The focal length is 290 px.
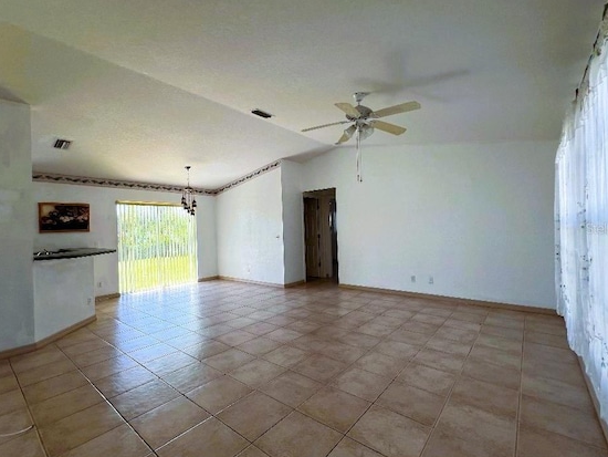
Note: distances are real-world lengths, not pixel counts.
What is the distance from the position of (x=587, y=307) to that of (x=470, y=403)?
1201mm

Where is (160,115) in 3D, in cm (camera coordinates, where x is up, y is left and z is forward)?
(156, 199, 389)

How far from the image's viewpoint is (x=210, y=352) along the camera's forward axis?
3.20 m

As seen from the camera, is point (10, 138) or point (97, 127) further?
point (97, 127)

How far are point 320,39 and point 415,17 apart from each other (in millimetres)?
668

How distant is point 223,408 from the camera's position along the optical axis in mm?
2176

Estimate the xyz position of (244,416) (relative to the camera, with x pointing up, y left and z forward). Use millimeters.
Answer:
(-1372, 438, 2085)

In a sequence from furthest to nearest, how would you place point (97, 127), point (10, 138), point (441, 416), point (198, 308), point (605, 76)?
point (198, 308) > point (97, 127) > point (10, 138) > point (441, 416) > point (605, 76)

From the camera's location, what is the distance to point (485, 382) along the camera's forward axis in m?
2.55

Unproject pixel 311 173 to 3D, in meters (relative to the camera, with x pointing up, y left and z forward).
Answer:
(1.35, -0.15, 7.01)

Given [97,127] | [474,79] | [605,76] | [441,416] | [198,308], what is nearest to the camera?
[605,76]

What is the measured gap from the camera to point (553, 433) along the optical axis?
1.94 metres

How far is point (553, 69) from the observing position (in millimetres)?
2302

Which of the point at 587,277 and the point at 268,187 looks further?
the point at 268,187

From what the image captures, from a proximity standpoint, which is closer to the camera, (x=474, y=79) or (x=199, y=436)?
(x=199, y=436)

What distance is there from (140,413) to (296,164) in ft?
19.1

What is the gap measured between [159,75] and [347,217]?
443 centimetres

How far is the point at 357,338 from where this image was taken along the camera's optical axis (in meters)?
3.56

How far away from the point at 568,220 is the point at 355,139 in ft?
11.3

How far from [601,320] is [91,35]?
13.5 ft

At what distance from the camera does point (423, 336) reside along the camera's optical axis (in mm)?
3576

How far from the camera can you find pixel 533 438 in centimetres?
189

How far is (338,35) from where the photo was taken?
6.86ft
